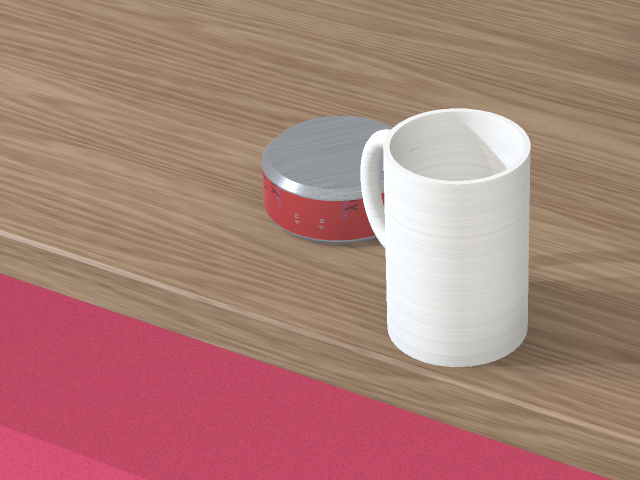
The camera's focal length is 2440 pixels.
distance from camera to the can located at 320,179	1.30 m
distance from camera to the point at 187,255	1.31 m
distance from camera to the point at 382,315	1.26 m
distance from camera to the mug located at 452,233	1.17 m
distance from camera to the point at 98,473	2.50 m
